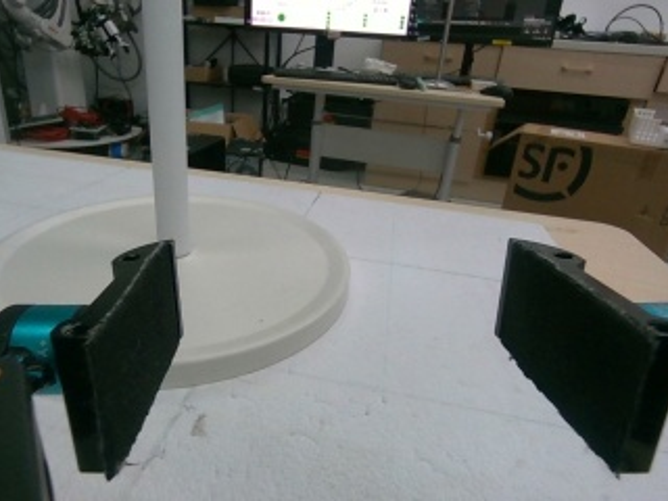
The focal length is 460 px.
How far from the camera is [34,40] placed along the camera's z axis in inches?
92.32

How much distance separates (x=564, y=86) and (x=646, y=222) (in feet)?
3.52

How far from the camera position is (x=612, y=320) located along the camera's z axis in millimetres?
75

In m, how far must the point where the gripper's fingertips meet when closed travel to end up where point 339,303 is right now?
0.13

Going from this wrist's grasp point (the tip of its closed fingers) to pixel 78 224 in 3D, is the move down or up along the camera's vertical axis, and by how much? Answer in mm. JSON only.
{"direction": "up", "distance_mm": 23}

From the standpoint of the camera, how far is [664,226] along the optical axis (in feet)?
4.91

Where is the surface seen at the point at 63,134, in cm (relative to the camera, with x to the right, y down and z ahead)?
(-154.9, -66.6, 245.7)

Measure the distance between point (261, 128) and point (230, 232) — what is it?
2.82m

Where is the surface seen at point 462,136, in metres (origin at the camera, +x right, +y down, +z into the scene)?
(0.643, -0.577, 2.364)

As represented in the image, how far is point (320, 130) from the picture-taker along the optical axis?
6.314ft

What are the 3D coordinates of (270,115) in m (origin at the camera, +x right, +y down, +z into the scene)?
(-0.430, -0.899, 3.000)

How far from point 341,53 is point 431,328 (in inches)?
108.85

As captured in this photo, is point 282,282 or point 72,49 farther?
point 72,49

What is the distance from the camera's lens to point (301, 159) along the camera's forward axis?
9.127 feet

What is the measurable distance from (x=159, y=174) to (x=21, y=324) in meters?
0.18

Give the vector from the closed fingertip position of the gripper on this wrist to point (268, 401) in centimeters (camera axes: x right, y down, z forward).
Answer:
(-2.5, 5.4, 6.7)

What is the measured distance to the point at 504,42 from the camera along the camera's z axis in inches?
65.70

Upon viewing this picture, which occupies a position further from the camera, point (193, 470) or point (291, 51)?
point (291, 51)

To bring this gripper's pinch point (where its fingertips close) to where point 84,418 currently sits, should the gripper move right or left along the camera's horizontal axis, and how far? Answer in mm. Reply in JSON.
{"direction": "left", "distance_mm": 34}

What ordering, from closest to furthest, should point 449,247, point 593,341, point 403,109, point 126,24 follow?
1. point 593,341
2. point 449,247
3. point 403,109
4. point 126,24

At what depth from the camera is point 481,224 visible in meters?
0.39

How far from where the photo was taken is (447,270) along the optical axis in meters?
0.30

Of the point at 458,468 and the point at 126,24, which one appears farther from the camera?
the point at 126,24

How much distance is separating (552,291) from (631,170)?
1.65 m

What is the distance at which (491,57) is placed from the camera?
2.34 meters

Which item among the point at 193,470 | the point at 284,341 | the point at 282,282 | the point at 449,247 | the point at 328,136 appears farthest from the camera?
the point at 328,136

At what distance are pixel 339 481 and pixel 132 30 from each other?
334.6 cm
